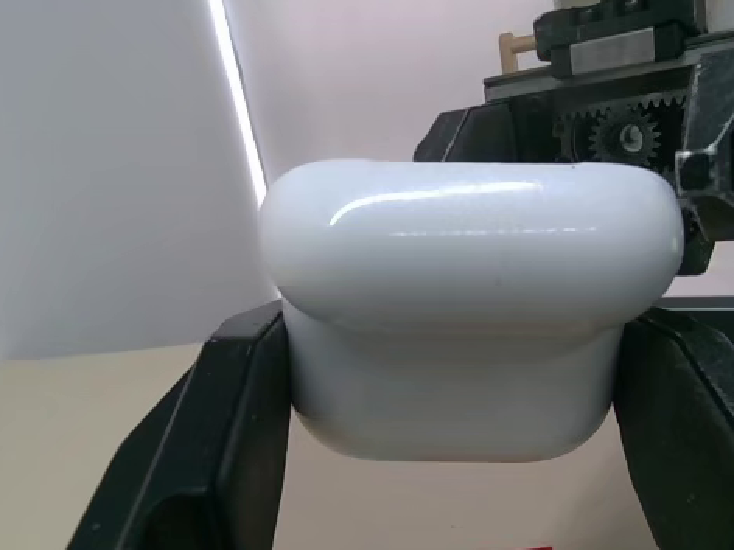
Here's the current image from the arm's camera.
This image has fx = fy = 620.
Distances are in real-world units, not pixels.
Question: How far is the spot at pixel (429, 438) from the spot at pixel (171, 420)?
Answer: 41mm.

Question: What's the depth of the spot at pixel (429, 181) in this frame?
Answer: 75mm.

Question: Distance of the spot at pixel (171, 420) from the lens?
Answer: 67mm.

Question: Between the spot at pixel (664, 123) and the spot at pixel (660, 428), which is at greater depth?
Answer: The spot at pixel (664, 123).

